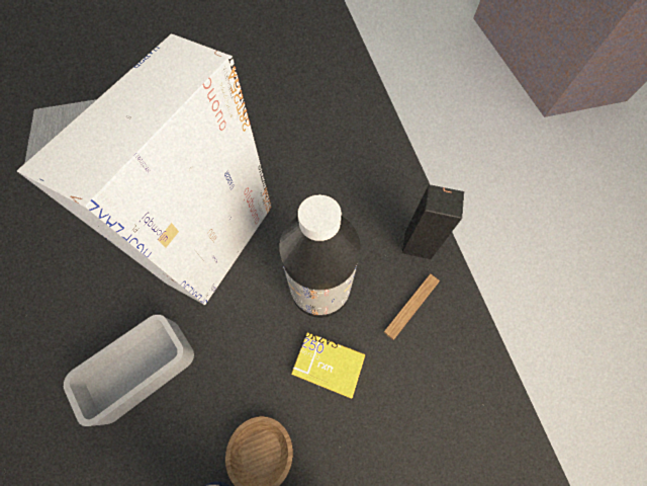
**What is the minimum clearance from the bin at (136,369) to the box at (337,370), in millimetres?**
107 millimetres.

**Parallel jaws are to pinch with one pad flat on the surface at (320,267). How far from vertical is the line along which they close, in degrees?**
59°.

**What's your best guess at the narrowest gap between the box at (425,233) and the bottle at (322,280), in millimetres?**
75 millimetres.

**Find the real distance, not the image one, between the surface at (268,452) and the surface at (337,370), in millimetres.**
99 millimetres.

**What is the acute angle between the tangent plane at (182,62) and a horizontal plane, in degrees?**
0°.

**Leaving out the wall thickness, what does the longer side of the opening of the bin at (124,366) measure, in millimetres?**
95 millimetres.

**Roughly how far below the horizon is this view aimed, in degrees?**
65°.

